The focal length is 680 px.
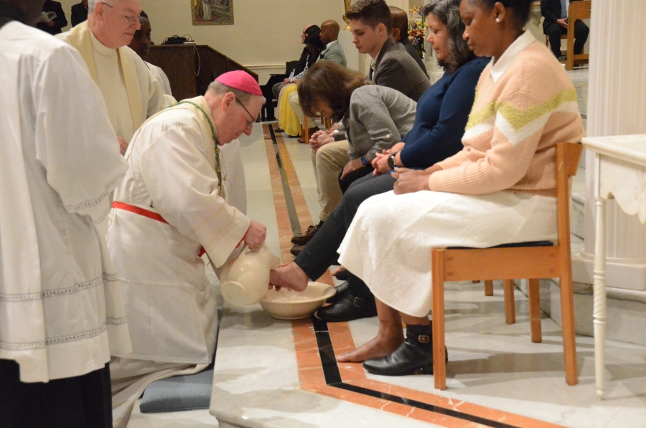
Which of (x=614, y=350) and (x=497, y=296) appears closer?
(x=614, y=350)

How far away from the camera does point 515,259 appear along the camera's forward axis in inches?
92.4

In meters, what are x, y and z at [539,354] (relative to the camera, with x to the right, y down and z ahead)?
(0.85, 0.55, 2.67)

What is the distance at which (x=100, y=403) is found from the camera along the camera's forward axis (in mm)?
1979

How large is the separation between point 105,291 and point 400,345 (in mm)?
1160

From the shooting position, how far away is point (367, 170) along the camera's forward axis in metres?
3.68

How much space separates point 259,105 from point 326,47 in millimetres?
5717

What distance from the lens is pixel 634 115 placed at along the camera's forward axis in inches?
100

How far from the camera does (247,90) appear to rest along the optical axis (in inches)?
115

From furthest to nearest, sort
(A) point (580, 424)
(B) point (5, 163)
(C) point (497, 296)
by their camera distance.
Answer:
1. (C) point (497, 296)
2. (A) point (580, 424)
3. (B) point (5, 163)

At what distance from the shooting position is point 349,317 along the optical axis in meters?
3.14

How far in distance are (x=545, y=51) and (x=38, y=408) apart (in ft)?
6.24

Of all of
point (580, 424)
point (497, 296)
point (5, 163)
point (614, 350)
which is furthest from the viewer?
point (497, 296)

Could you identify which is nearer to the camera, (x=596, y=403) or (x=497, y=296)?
(x=596, y=403)

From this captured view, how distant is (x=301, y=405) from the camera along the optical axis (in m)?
2.40

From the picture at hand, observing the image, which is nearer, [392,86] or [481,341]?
[481,341]

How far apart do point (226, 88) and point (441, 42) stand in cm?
94

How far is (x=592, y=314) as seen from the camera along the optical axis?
281 cm

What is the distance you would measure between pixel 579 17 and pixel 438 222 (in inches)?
232

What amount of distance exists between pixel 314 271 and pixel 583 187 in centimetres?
135

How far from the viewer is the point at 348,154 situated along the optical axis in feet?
12.9

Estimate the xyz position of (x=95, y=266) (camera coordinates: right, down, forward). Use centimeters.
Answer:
(-62, 14, 186)

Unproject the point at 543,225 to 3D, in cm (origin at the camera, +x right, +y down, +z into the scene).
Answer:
(77, 4, 237)
